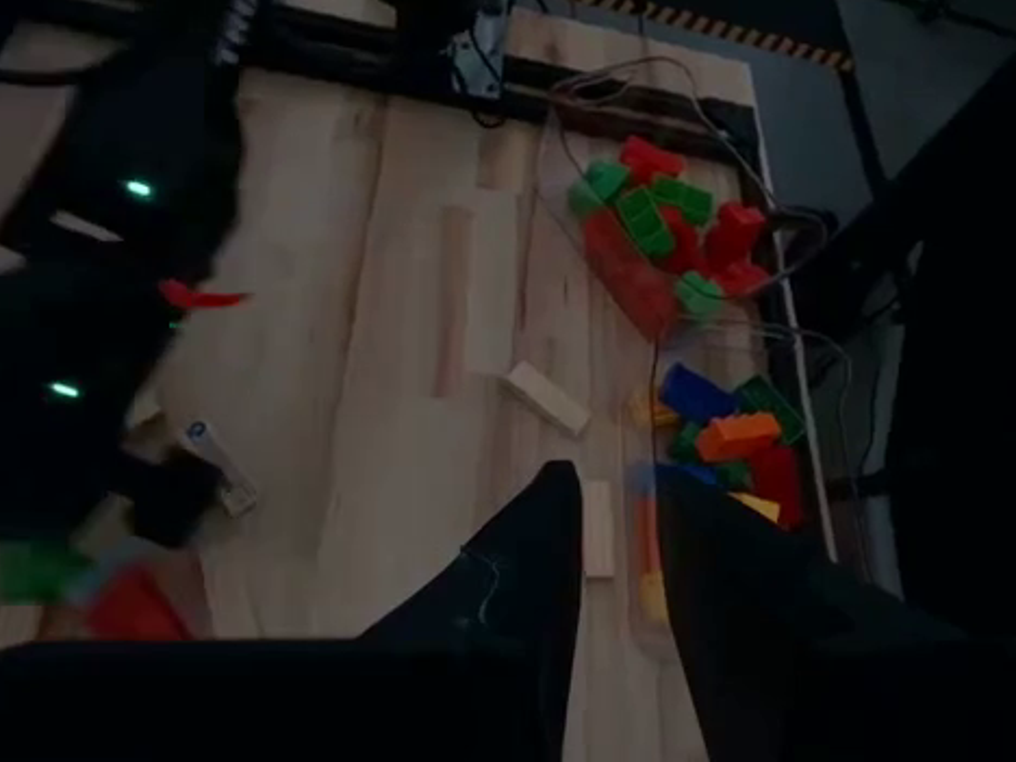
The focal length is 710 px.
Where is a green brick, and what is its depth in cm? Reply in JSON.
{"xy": [756, 394], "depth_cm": 60.7}
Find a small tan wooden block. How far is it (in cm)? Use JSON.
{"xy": [535, 389], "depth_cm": 60.4}
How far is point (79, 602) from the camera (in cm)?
45.0
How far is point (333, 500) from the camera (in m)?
0.523
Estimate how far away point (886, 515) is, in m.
1.680
